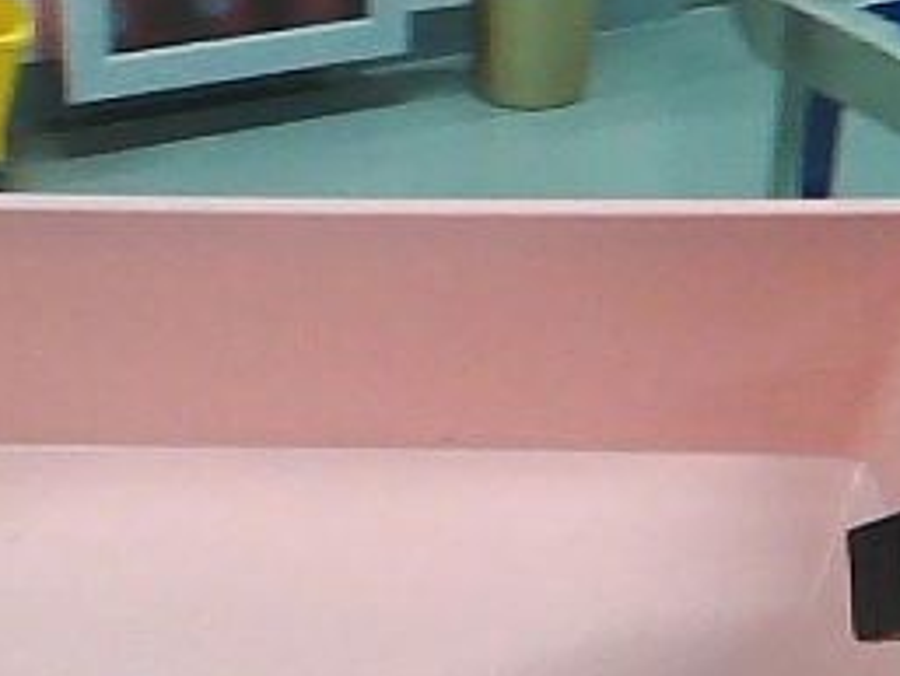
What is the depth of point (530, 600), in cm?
45.9
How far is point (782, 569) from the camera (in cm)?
46.6
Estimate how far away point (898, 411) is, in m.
0.468
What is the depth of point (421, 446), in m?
0.485
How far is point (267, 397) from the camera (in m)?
0.470
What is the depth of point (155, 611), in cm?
45.4
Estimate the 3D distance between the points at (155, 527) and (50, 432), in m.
0.040
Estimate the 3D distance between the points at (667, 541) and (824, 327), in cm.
7.4
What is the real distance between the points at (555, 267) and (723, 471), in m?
0.093
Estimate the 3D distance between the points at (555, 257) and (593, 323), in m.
0.028
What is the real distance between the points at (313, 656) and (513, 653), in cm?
5.2
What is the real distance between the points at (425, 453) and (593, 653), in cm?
7.5
